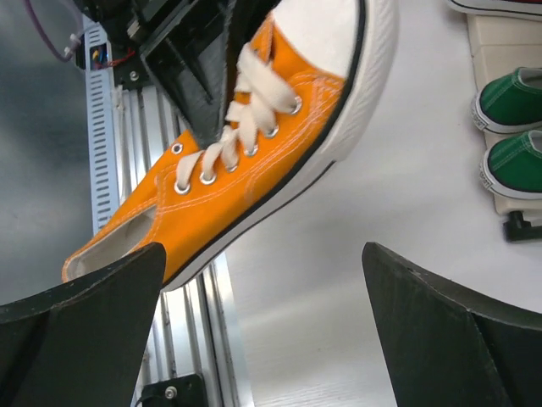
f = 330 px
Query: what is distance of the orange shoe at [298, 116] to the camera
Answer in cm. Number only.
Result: 16.2
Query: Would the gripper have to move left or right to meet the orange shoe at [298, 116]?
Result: right
